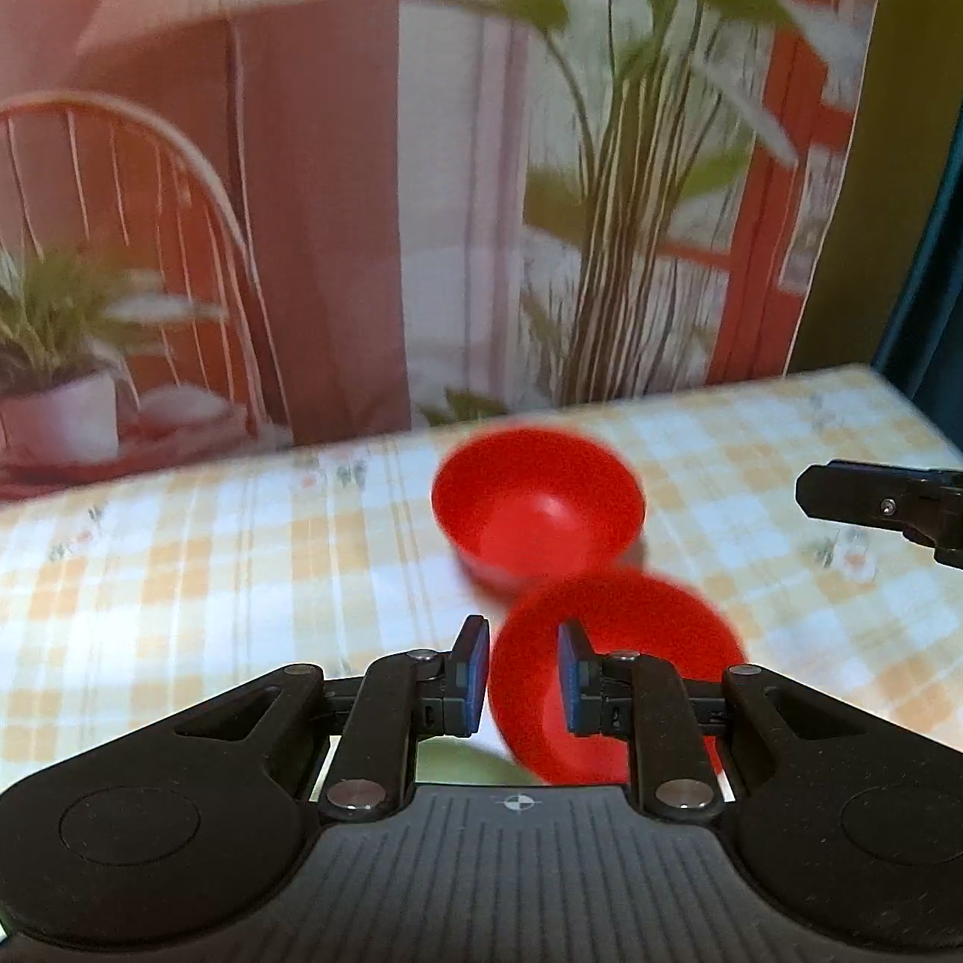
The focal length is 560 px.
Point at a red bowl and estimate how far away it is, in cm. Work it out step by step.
Location: (529, 506)
Opposite edges: (443, 531), (632, 473)
Span in the image = √((632 - 443)² + (531 - 473)²) = 198 px
Physical span ≈ 11.5 cm
Distance = focal length · physical span / span in the image = 560 · 11.5 / 198 = 32.5 cm
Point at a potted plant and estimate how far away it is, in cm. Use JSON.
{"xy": [56, 321], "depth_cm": 32.2}
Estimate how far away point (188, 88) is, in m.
0.245
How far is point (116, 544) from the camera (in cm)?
32.4
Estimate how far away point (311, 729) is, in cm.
8.3
